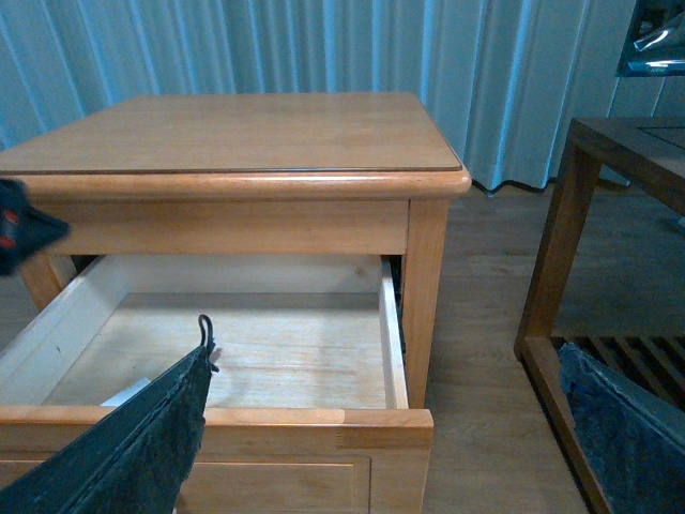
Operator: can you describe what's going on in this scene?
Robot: a brown wooden cabinet stands on a wood-look floor with its drawer pulled open, showing a pale interior with a dark cord-like thing and a small whitish item inside. blue curtains hang behind it, and a dark wooden table with a slatted lower shelf is on the right. dark gripper fingers reach in from the bottom of the view.
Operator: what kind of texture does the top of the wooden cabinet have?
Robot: fine wood grain
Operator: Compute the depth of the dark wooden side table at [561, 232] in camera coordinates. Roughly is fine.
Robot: Approximately 69 cm.
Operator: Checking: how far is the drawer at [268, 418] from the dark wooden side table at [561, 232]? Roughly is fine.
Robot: Approximately 61 cm.
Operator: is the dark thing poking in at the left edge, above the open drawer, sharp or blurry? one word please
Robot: blurry
